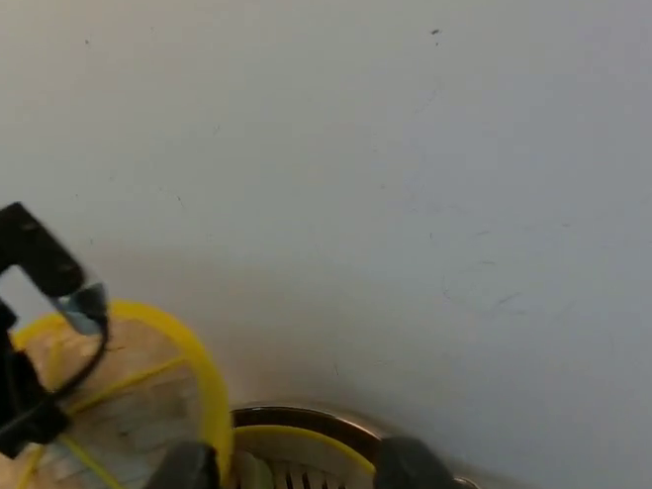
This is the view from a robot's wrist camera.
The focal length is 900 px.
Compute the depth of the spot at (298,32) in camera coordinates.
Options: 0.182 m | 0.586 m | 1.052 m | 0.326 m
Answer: 0.586 m
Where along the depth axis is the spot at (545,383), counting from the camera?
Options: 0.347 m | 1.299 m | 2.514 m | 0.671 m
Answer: 0.671 m
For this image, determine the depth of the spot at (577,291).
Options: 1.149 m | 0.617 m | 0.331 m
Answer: 0.617 m
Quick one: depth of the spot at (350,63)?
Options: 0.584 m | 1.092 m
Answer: 0.584 m
